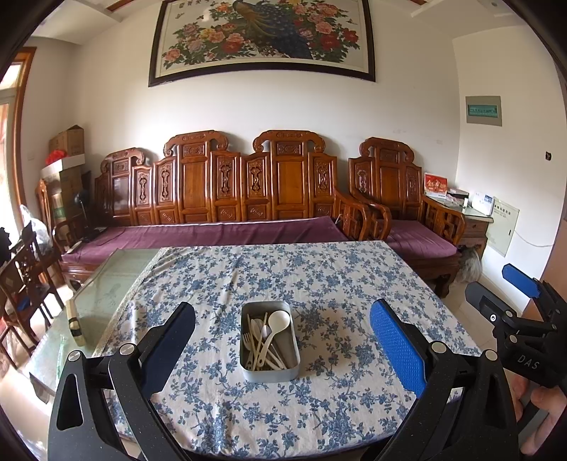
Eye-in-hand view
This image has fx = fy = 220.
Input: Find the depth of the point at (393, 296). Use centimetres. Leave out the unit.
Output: 62.6
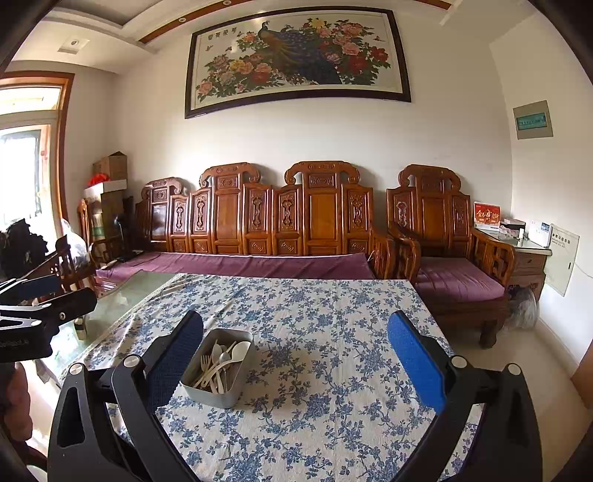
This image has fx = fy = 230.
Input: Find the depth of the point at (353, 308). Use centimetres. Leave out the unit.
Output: 71.8
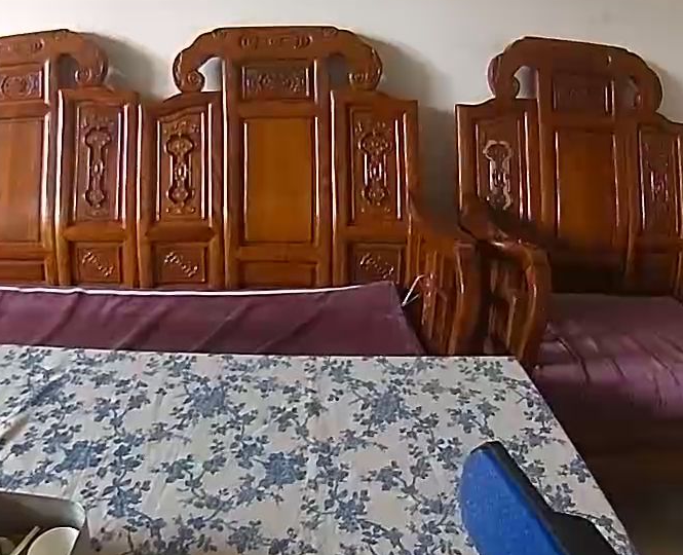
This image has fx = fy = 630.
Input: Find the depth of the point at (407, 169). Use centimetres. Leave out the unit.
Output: 155.1
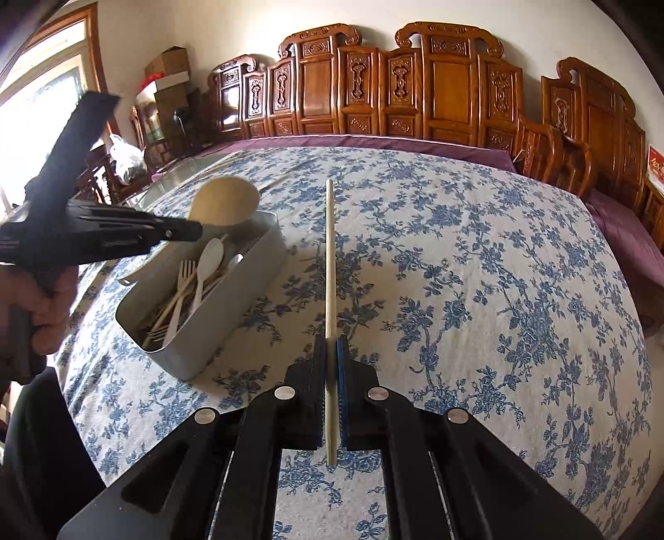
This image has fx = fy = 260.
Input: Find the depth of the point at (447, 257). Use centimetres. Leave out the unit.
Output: 28.0
